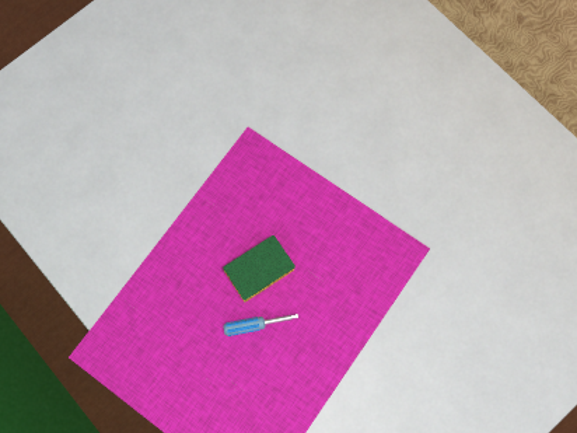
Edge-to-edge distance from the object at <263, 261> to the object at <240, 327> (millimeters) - 28 mm
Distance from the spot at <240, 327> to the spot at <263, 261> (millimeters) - 113 mm
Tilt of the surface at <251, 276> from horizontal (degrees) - 0°
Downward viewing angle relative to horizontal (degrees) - 74°
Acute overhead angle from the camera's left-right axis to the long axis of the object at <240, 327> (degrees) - 12°
